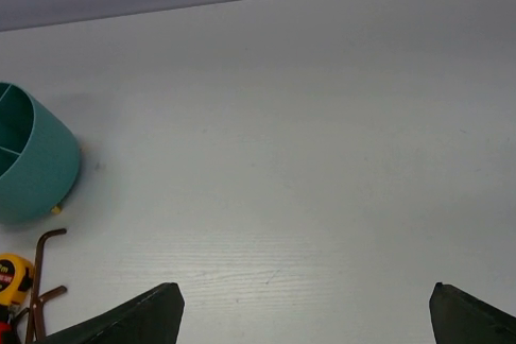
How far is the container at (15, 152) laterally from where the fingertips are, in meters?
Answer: 0.308 meters to the left
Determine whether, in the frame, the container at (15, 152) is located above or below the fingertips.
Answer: above
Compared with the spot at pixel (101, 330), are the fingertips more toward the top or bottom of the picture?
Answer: top
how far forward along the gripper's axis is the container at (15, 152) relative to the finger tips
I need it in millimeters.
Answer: 270 millimeters
